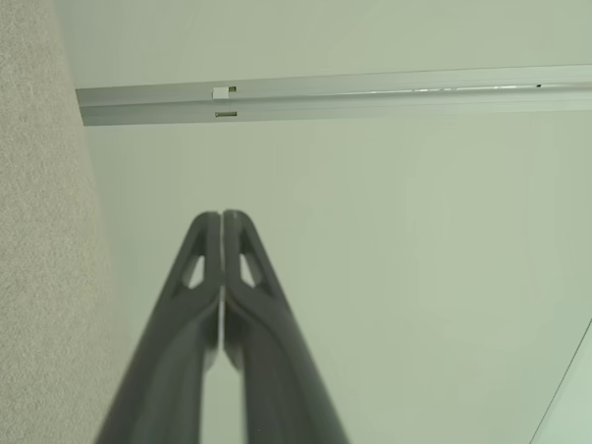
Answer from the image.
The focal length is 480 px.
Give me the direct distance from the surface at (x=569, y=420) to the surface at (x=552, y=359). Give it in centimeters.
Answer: 22.6 centimeters.
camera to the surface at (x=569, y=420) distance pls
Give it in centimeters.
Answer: 121.2 centimeters.
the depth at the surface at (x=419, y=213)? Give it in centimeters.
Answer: 87.2 centimeters.
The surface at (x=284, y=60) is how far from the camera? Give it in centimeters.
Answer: 69.9 centimeters.
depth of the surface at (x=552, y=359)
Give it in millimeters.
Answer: 1097 millimeters.
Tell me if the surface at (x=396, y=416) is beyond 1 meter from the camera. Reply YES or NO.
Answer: YES.
